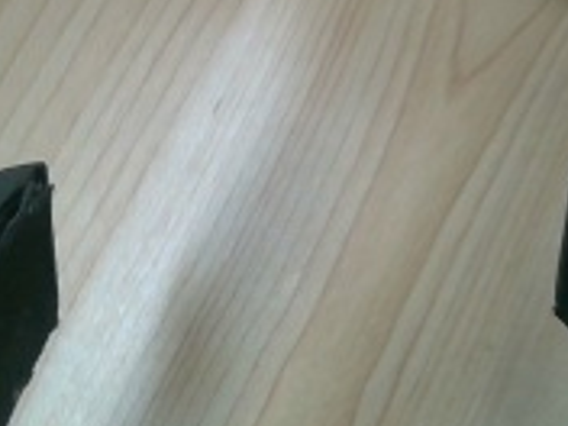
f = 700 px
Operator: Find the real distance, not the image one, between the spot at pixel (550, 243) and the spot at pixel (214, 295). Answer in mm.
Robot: About 76 millimeters, straight-line.
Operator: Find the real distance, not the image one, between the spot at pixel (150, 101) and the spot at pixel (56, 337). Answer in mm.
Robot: About 59 millimeters, straight-line.
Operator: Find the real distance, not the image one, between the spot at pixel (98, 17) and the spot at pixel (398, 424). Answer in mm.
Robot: About 119 millimeters, straight-line.
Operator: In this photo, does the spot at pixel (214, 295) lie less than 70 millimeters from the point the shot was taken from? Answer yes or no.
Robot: No.
